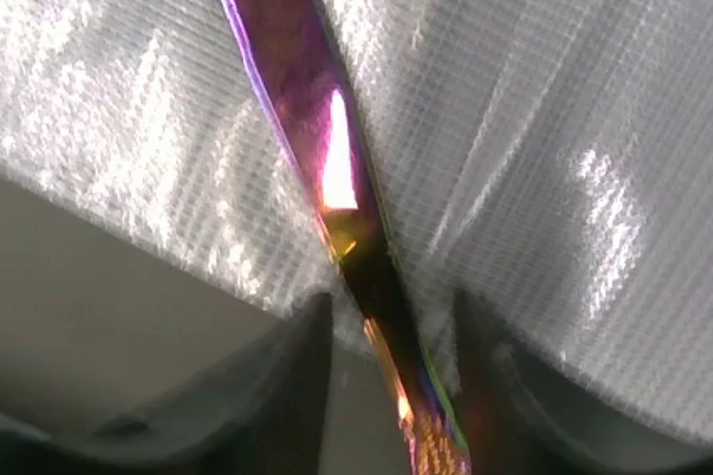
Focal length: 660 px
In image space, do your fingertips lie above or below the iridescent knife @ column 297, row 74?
below
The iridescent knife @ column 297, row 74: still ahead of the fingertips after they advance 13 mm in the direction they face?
yes
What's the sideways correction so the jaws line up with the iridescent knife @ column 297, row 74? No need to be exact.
left by 2 cm
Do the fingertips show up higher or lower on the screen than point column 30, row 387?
higher
